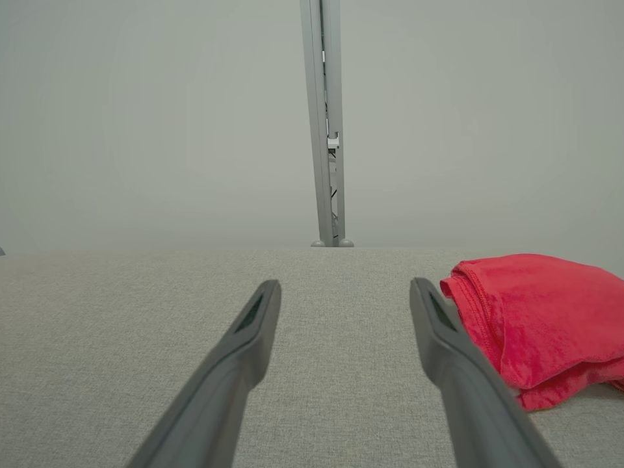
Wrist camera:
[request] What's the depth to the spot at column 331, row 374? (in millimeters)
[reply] 282 millimeters.
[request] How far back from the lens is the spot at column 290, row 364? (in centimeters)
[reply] 29.6 centimeters.
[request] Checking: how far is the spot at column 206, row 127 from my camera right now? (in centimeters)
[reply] 76.7 centimeters.
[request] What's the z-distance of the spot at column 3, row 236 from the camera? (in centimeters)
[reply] 97.0 centimeters.
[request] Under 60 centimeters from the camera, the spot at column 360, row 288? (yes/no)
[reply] Yes.
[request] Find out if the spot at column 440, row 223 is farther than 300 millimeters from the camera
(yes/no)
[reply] Yes.
